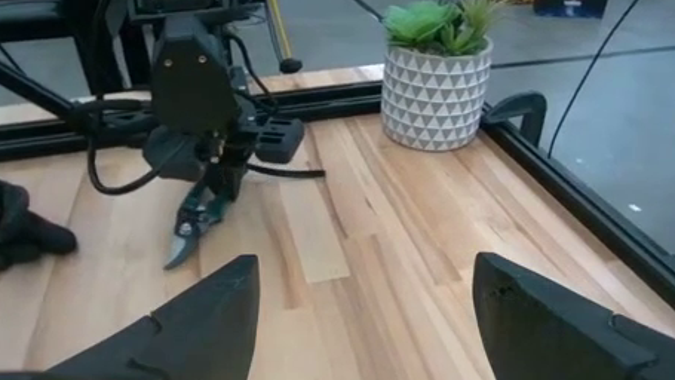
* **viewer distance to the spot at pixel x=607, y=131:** 245 cm.
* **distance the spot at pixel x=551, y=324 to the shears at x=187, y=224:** 45 cm.
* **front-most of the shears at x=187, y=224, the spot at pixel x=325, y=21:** The shears at x=187, y=224.
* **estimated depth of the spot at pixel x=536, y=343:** 8 cm.
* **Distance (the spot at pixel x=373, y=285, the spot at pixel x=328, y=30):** 371 cm.
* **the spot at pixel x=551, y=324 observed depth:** 8 cm.
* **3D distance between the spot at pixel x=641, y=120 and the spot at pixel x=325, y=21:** 251 cm.
